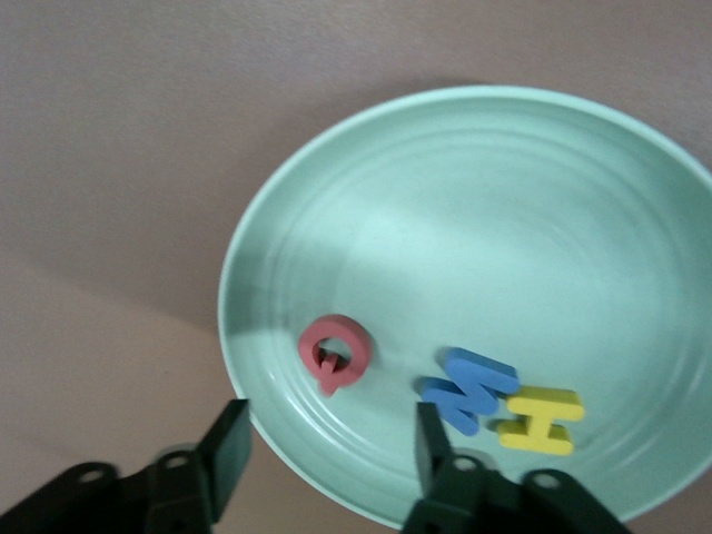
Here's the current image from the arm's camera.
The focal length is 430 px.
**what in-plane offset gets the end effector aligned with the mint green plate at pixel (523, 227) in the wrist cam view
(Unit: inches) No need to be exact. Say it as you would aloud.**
Right: three inches, up: three inches.

